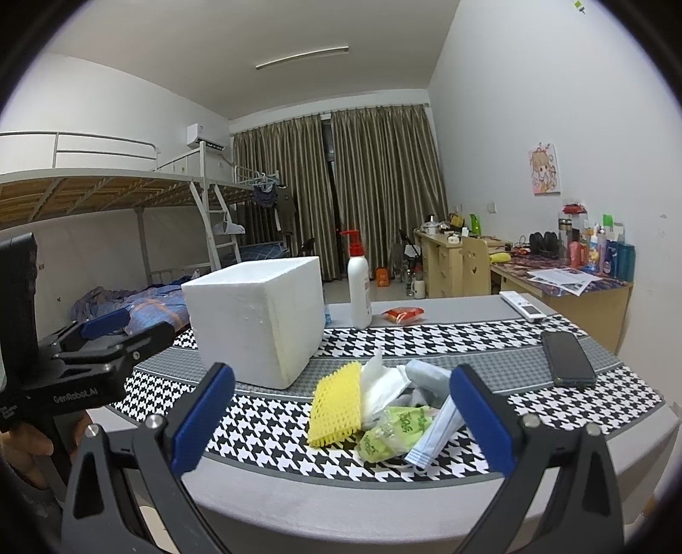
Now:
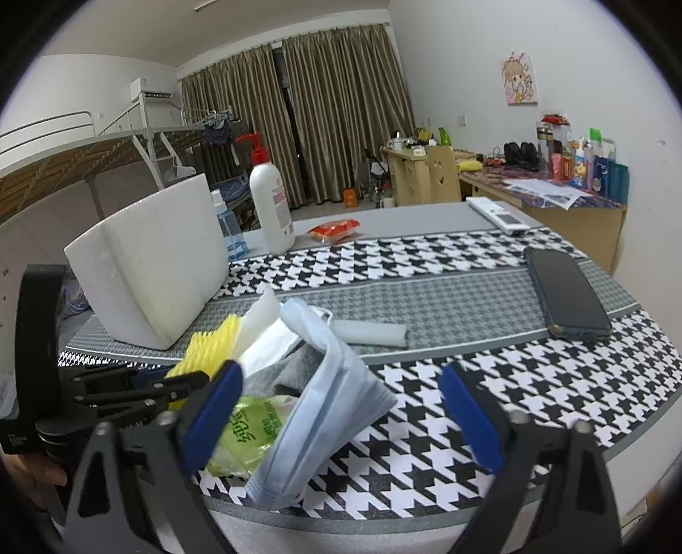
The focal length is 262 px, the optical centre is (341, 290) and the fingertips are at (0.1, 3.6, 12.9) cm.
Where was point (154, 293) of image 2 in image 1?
[286, 343]
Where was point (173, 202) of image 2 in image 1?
[304, 274]
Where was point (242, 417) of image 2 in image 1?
[407, 417]
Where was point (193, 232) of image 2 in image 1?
[310, 301]
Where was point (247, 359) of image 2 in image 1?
[372, 398]
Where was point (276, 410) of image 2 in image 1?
[424, 413]
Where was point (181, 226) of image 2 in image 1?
[304, 294]
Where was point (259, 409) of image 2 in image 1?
[416, 412]
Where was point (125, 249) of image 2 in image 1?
[276, 305]
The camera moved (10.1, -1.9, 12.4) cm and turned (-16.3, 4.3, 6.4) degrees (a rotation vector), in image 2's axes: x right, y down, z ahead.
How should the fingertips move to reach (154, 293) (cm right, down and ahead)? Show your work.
In image 1: (286, 343)
Lens distortion: too large to triangulate
Depth ≈ 22.6 cm
Right of the camera ≈ -19.9 cm
Down from the camera ≈ 0.3 cm
Offset = (right, down, depth) - fingertips = (-19.9, 0.3, 22.6) - (0.1, 3.6, 12.9) = (-20.0, -3.3, 9.7) cm
Between the fingers? no
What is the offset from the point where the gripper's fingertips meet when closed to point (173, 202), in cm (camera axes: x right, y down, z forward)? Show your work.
In image 1: (304, 274)
Lens distortion: too large to triangulate
Depth ≈ 24.7 cm
Right of the camera ≈ -19.7 cm
Down from the camera ≈ -10.3 cm
Offset = (right, down, depth) - fingertips = (-19.7, -10.3, 24.7) - (0.1, 3.6, 12.9) = (-19.8, -13.9, 11.8) cm
Between the fingers? no
